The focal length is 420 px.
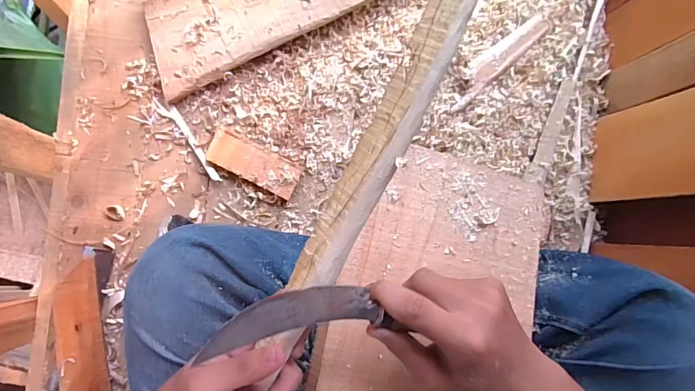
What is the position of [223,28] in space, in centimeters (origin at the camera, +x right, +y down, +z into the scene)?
(-15.6, -20.5, 52.7)

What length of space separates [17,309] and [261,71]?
0.404 meters

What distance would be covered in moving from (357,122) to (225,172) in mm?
185

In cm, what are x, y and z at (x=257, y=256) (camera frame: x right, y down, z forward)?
(-7.4, 5.1, 33.5)

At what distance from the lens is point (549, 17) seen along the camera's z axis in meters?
0.609

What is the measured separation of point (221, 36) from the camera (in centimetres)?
52.7

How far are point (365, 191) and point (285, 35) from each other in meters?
0.378

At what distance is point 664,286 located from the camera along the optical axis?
390mm

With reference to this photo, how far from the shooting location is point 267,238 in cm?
35.7

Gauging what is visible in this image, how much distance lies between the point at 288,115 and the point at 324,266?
353 millimetres

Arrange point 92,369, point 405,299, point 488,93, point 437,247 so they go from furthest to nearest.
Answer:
point 488,93, point 92,369, point 437,247, point 405,299

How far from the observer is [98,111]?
0.516 m

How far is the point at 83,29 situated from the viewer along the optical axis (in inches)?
20.52

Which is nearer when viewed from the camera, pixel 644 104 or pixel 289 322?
pixel 289 322

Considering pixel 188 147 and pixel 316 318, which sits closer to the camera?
pixel 316 318

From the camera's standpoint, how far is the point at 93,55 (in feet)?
1.715

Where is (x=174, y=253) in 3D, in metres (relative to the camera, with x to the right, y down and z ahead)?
(-0.130, 0.044, 0.303)

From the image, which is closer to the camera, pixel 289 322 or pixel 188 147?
pixel 289 322

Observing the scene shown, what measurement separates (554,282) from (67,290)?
0.522 meters

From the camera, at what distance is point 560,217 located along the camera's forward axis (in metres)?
0.576

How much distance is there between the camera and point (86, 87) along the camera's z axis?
0.517 metres

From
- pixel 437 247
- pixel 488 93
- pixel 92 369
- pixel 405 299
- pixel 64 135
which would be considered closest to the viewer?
pixel 405 299

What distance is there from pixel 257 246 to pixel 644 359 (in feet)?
1.127
